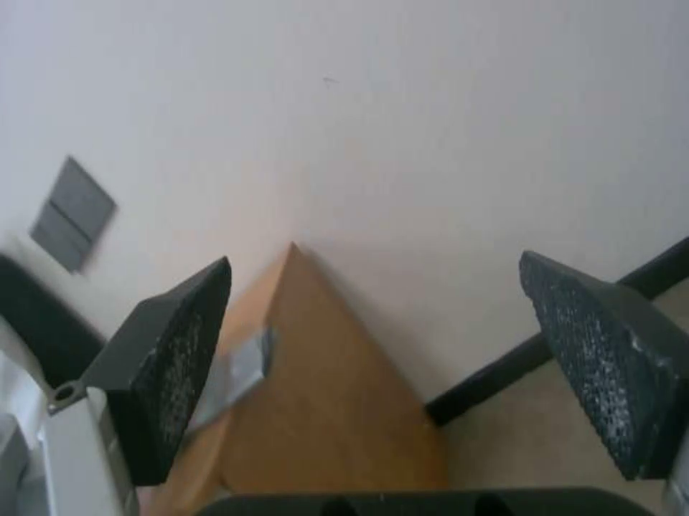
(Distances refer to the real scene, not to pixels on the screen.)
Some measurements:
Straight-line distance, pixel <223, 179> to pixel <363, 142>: 0.23 m.
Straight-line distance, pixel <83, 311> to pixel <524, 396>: 0.87 m.
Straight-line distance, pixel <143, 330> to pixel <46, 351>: 0.80 m.
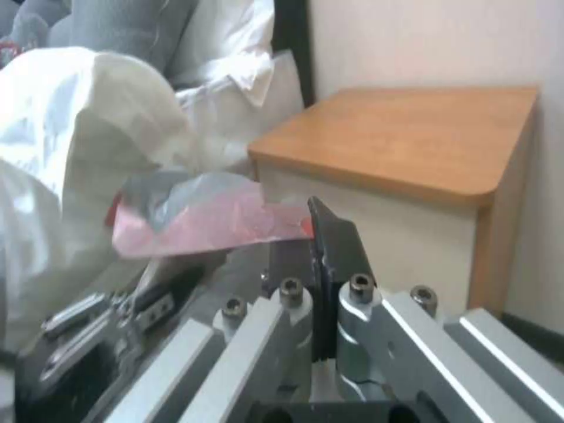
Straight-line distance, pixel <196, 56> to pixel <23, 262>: 0.43 m.
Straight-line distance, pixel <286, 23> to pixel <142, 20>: 0.32 m.
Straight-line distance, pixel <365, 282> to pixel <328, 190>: 0.36 m.
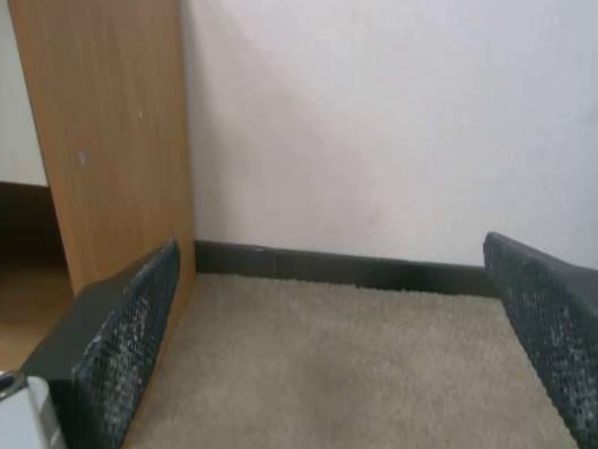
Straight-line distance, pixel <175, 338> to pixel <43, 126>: 0.36 m.
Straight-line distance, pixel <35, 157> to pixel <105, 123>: 0.08 m.
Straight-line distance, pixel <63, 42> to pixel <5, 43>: 0.05 m.
